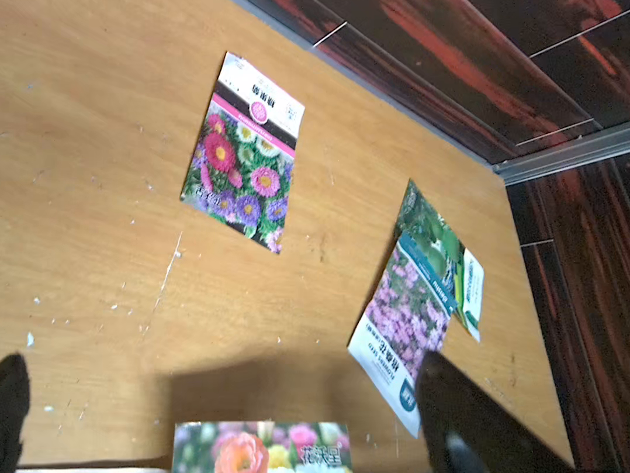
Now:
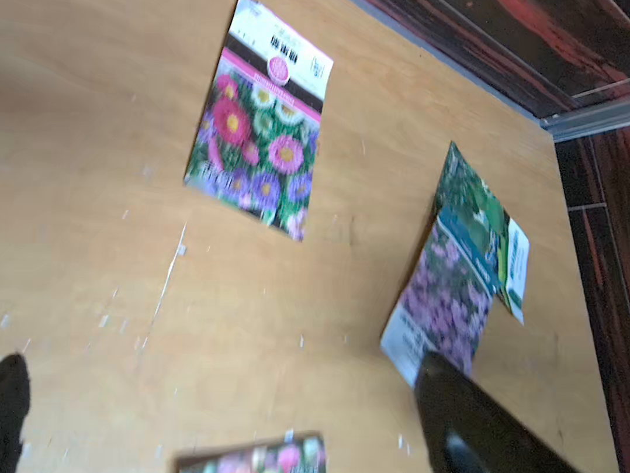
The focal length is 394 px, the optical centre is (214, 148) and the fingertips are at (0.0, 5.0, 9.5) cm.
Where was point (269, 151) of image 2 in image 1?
[251, 178]
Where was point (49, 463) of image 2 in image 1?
[68, 422]
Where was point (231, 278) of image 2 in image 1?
[218, 281]
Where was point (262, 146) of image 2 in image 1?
[244, 174]
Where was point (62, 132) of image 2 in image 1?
[84, 154]
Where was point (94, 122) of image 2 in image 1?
[109, 147]
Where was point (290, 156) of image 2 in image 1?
[268, 183]
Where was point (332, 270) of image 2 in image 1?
[305, 281]
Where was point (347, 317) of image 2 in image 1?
[318, 322]
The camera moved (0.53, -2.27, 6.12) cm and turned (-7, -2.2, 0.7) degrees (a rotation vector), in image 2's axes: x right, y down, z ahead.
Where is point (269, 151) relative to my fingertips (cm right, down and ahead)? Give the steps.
In image 1: (251, 178)
Lens distortion: small, but non-square pixels can throw off triangulation
Depth by eye ≈ 32.2 cm
Right of the camera = (x − centre x) × depth ÷ focal length = (269 − 214) × 32.2 ÷ 394 = 4.5 cm
Down from the camera = (y − centre y) × depth ÷ focal length = (151 − 148) × 32.2 ÷ 394 = 0.2 cm
Offset = (right, down, depth) − fingertips = (4.5, 0.2, 32.2) − (0.0, 5.0, 9.5) = (4.5, -4.8, 22.7) cm
Would closing now pinch that exact spot? no
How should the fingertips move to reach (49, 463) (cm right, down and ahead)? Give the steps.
In image 1: (68, 422)
Lens distortion: small
Corrected for the turn = (68, 422) rotated by (7, 2.2, -0.7) degrees = (97, 355)
Disparity in y = 355 − 463 = -108 px
Pixels from centre = 355 − 148 = 207 px
Depth = (focal length × move down − pixels from centre × move ahead) ÷ disparity = (394 × (-2.27) − 207 × 6.12) ÷ (-108) = (-894.38 − 1266.84) ÷ (-108) = -2161.22 ÷ (-108) = 20.0 cm
Right of the camera ≈ -8.4 cm
Down from the camera ≈ 15.0 cm
Offset = (right, down, depth) − fingertips = (-8.4, 15.0, 20.0) − (0.0, 5.0, 9.5) = (-8.4, 10.0, 10.5) cm
Would closing now pinch that exact spot? no
